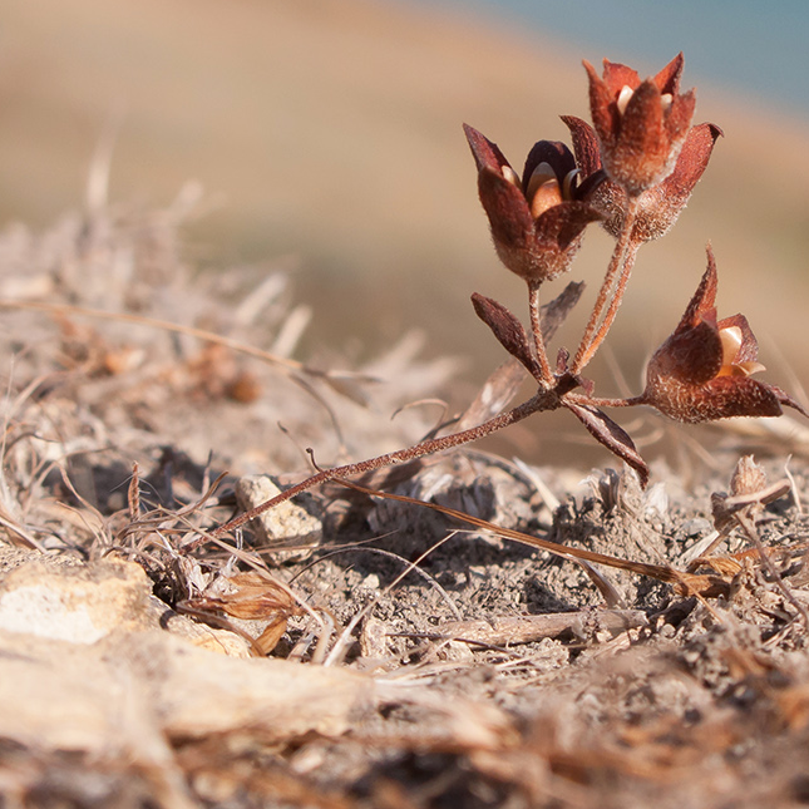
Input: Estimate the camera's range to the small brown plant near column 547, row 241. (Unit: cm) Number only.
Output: 11.3
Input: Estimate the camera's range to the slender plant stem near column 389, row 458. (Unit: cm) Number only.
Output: 11.7
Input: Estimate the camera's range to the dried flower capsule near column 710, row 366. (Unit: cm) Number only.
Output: 11.1
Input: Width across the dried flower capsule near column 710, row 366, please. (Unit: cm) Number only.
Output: 1.2
